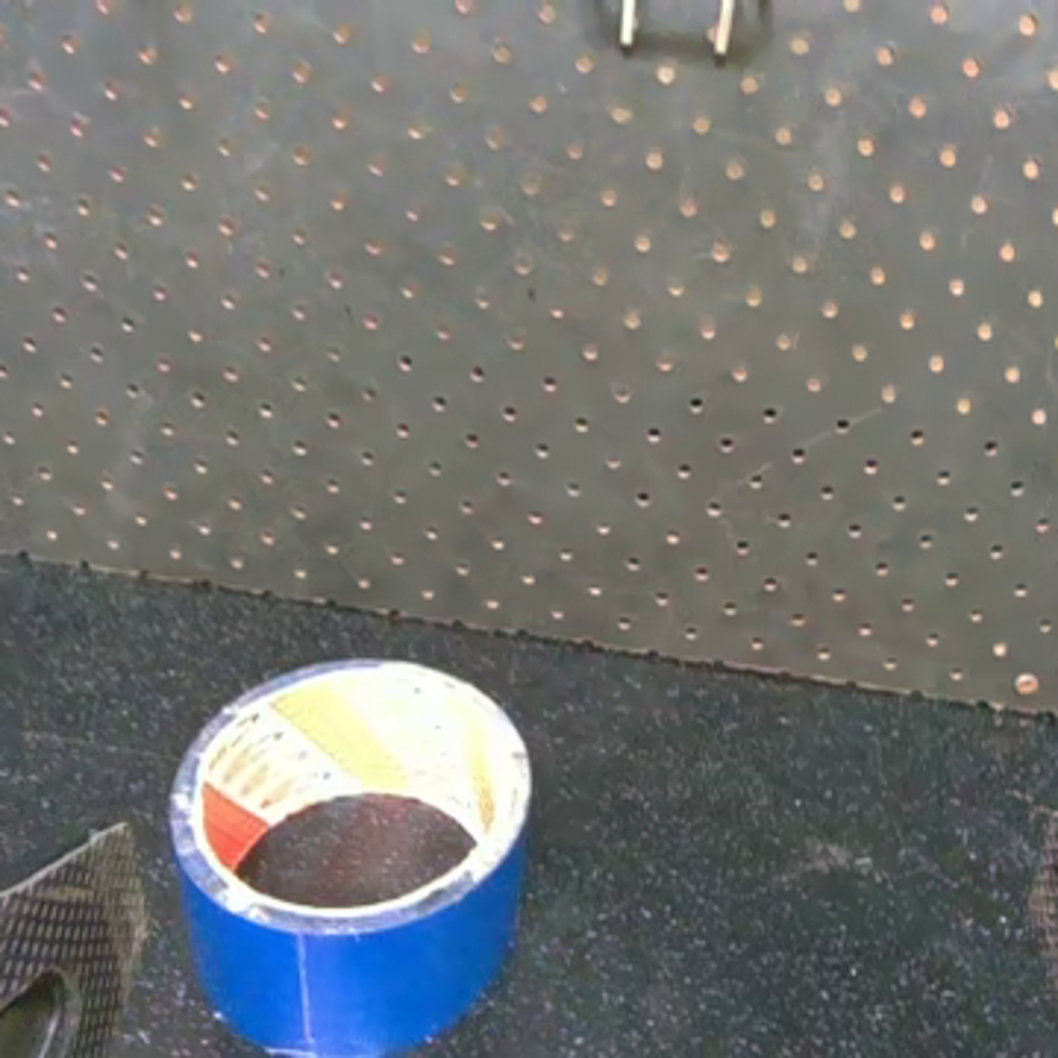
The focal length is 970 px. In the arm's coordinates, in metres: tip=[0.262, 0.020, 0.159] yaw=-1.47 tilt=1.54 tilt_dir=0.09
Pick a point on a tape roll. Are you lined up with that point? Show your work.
Tape roll: at (333, 980)
Going straight down, the gripper lands: below the image
Offset right in the image ≈ -0.045 m
Offset up in the image ≈ 0.062 m
Image right, in the arm's axes = (cos(yaw), sin(yaw)) = (cos(-1.47), sin(-1.47)) = (0.101, -0.995)
Image up, in the arm's axes = (-sin(yaw), cos(yaw)) = (0.995, 0.101)
Move = offset right × image right + offset up × image up = -0.045 × (0.101, -0.995) + 0.062 × (0.995, 0.101) = (0.057, 0.051) m
New position = tip + move = (0.262, 0.020) + (0.057, 0.051) = (0.319, 0.071) m
Distance to move = √(0.057² + 0.051²) = 0.076 m
Lined up (within 0.02 m)? 0.076 ≥ 0.02, so no
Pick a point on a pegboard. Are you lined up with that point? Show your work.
Pegboard: at (927, 351)
Going straight down, the gripper lands: below the image
Offset right in the image ≈ 0.110 m
Offset up in the image ≈ 0.238 m
Image right, in the arm's axes = (cos(yaw), sin(yaw)) = (cos(-1.47), sin(-1.47)) = (0.101, -0.995)
Image up, in the arm's axes = (-sin(yaw), cos(yaw)) = (0.995, 0.101)
Move = offset right × image right + offset up × image up = 0.110 × (0.101, -0.995) + 0.238 × (0.995, 0.101) = (0.248, -0.085) m
New position = tip + move = (0.262, 0.020) + (0.248, -0.085) = (0.510, -0.065) m
Distance to move = √(0.248² + (-0.085)²) = 0.262 m
Lined up (within 0.02 m)? 0.262 ≥ 0.02, so no
